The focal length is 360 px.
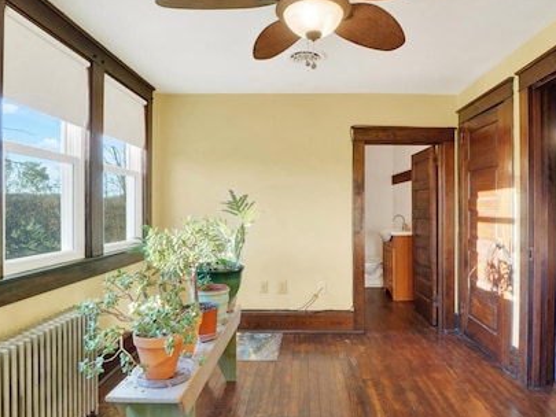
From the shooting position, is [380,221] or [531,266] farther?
[380,221]

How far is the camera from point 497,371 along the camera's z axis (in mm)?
2645

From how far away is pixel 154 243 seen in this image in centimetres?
184

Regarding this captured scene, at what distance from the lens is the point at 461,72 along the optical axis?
2.97 m

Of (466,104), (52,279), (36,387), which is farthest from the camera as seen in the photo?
(466,104)

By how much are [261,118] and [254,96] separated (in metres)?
0.23

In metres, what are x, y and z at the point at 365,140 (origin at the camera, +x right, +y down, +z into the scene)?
(0.92, -0.70, 3.63)

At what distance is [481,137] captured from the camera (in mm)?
3081

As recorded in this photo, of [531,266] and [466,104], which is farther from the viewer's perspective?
[466,104]

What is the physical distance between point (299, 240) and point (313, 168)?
2.53ft

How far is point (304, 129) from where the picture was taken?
371 cm

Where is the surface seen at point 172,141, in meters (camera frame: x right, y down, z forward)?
(-1.07, -0.69, 3.87)

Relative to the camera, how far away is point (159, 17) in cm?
232

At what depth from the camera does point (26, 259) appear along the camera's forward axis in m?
2.18

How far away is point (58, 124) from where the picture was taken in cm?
249

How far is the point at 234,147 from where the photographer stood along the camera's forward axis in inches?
150

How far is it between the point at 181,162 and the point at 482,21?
116 inches

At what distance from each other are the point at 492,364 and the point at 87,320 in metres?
2.98

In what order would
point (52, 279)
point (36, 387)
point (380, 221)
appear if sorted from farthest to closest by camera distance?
point (380, 221) → point (52, 279) → point (36, 387)

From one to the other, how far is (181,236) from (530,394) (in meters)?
2.53

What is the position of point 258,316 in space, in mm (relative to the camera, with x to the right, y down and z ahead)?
(-173, 1099, 3693)

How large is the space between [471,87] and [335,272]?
2244 mm

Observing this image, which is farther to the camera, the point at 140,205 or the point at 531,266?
the point at 140,205
